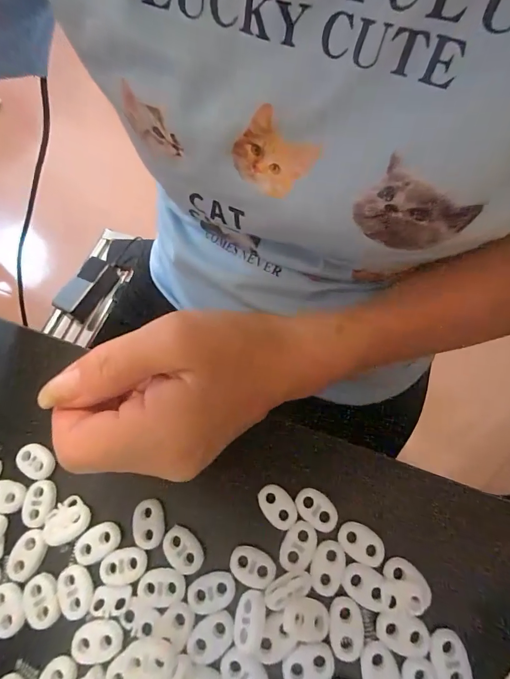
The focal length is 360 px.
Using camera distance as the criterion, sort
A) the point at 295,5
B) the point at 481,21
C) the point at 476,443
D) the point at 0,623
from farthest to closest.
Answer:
the point at 476,443 > the point at 0,623 > the point at 295,5 > the point at 481,21

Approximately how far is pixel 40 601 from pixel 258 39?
290mm

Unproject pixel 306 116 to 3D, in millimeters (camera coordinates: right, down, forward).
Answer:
(26, -113, 177)

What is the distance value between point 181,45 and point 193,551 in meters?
0.251

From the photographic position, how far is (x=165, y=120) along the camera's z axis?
20.1 centimetres

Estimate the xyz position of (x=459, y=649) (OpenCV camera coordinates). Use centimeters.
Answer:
(8.8, 13.3, 15.7)

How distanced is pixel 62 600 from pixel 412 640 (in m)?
0.162

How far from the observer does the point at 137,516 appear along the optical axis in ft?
0.629

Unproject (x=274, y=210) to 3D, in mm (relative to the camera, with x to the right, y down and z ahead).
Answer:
(12, -81, 220)

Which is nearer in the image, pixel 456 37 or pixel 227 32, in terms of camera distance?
pixel 456 37

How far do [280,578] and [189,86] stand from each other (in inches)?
9.84

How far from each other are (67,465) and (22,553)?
0.080 metres

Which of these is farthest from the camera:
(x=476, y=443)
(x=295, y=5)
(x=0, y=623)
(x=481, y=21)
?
(x=476, y=443)

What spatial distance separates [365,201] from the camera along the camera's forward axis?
7.31 inches

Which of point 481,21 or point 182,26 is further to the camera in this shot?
point 182,26

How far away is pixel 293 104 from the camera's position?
0.580ft

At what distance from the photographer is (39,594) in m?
0.182

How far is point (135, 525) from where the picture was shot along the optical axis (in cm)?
19.0

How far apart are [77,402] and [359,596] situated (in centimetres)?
15.3

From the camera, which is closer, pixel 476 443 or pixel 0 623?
pixel 0 623

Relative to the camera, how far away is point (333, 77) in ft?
0.538

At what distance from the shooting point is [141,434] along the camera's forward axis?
145 mm

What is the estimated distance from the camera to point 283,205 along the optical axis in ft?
0.699
